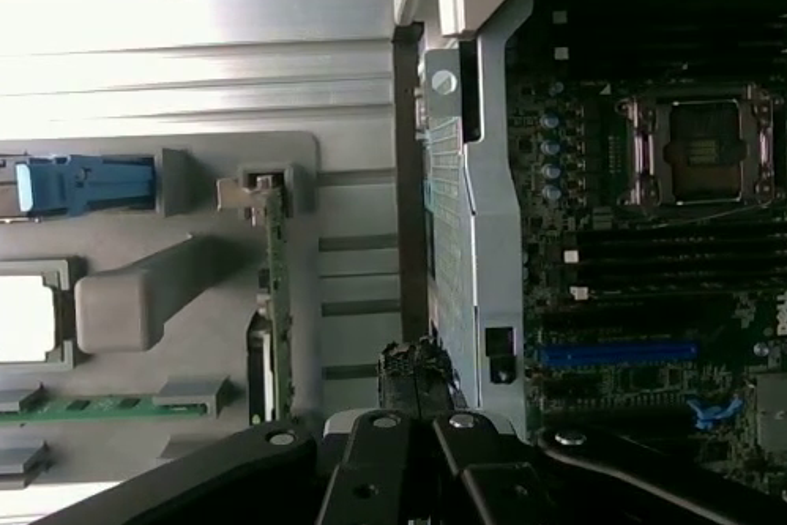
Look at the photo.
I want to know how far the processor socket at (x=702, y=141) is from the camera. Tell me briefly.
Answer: The estimated depth of the processor socket at (x=702, y=141) from the camera is 363 millimetres.
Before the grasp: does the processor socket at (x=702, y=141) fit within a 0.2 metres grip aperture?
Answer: Yes.
